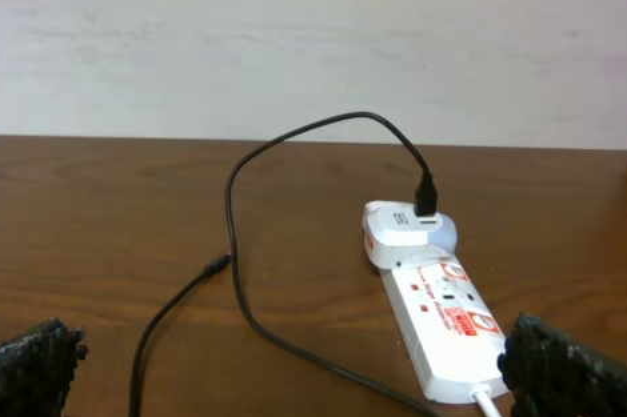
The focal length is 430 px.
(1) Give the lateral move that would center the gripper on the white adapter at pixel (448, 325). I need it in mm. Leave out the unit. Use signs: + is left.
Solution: -112
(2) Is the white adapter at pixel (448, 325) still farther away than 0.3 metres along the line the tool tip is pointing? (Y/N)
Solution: N
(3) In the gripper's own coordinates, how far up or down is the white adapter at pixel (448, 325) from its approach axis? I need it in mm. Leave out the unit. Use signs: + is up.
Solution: -124
